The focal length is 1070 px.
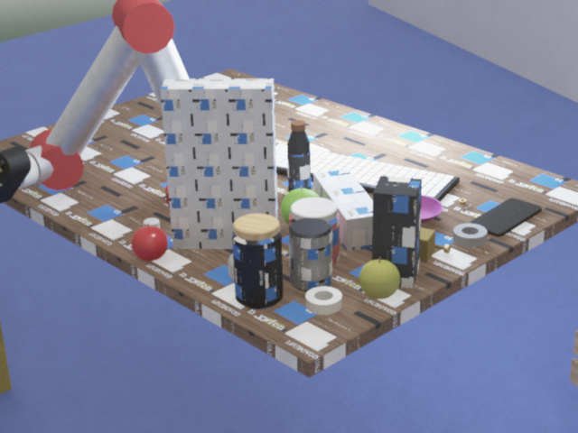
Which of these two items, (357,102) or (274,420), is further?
(357,102)

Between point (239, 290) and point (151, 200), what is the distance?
1.559 feet

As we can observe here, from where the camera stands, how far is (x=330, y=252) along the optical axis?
1.82 metres

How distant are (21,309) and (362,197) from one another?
192.8 cm

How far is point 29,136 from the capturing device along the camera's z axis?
252.0 cm

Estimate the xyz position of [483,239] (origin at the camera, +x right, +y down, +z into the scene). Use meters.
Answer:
(0.359, 0.043, 1.971)

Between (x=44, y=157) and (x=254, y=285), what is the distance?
60.8 cm

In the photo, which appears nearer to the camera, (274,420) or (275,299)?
(275,299)

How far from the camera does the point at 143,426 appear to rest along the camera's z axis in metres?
3.01

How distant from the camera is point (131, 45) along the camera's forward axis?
6.377 ft

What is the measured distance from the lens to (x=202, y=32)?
21.427 feet

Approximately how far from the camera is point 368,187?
2.19 meters

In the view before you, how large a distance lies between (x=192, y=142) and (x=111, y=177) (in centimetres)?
45.7

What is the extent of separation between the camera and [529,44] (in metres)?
5.53

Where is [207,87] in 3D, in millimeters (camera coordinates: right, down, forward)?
(-142, -225, 1854)

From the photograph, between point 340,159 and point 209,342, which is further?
point 209,342

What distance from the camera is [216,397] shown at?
312.6cm

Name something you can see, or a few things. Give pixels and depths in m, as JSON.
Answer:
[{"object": "box", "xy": [348, 207], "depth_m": 1.980}]
